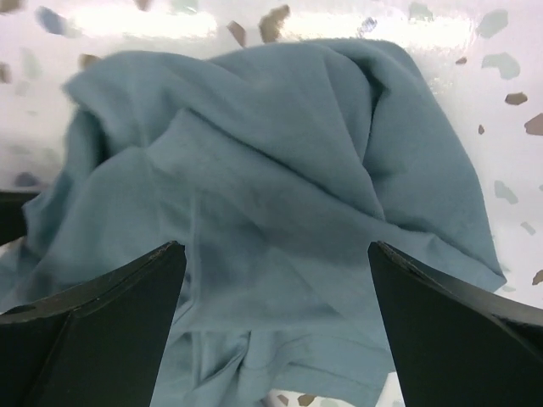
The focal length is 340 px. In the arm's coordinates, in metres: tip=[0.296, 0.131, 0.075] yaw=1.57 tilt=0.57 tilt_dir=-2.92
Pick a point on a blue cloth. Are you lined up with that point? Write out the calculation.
Blue cloth: pixel (276, 157)
Going straight down, the gripper lands at: (279, 235)
Offset right in the picture ~ 0.000 m
Offset up in the picture ~ 0.041 m
Picture right, in the arm's axes = (cos(yaw), sin(yaw)) = (cos(1.57), sin(1.57)) = (0.001, 1.000)
Picture up, in the arm's axes = (-sin(yaw), cos(yaw)) = (-1.000, 0.001)
Move = offset right * picture right + offset up * picture up = 0.000 * (0.001, 1.000) + 0.041 * (-1.000, 0.001) = (-0.041, 0.000) m
New position = tip + move = (0.296, 0.131) + (-0.041, 0.000) = (0.255, 0.131) m
Length of the move = sqrt((-0.041)**2 + 0.000**2) = 0.041 m
Lined up (within 0.02 m)? 0.041 >= 0.02, so no
